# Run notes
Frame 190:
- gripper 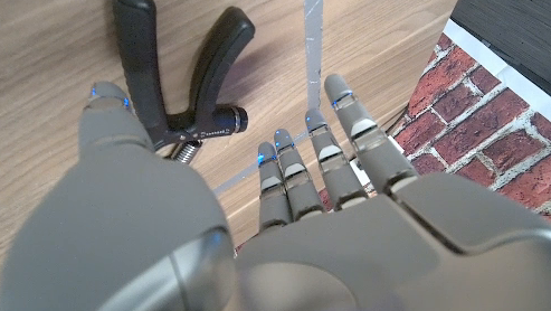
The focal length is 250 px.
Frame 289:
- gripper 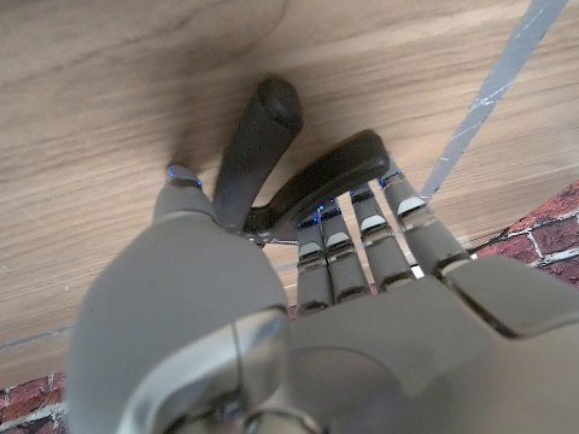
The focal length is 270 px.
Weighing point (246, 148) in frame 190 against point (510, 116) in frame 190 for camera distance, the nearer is point (246, 148) in frame 190.
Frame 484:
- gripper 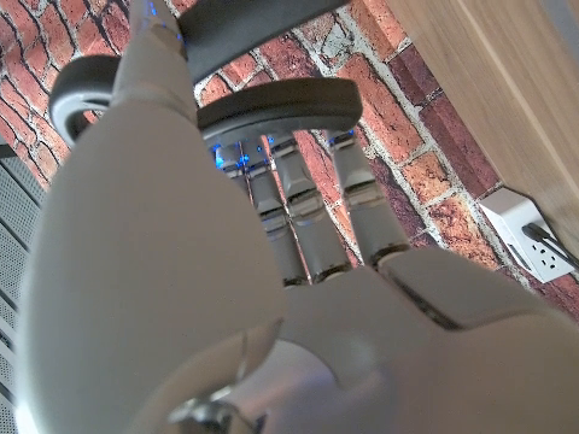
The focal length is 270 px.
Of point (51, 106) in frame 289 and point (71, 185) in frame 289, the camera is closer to point (51, 106) in frame 289.
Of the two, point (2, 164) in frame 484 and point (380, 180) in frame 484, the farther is point (2, 164) in frame 484.
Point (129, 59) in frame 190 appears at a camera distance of 15 cm.
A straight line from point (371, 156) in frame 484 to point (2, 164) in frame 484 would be 177 cm long.
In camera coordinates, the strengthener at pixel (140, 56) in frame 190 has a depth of 15 cm.
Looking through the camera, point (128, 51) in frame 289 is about 7 cm away.
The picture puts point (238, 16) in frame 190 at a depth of 17 cm.
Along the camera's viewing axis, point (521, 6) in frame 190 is 111 cm out.
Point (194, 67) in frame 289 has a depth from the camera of 8 cm.
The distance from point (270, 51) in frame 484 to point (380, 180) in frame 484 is 29 cm.
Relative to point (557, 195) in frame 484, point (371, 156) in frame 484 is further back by 11 cm.
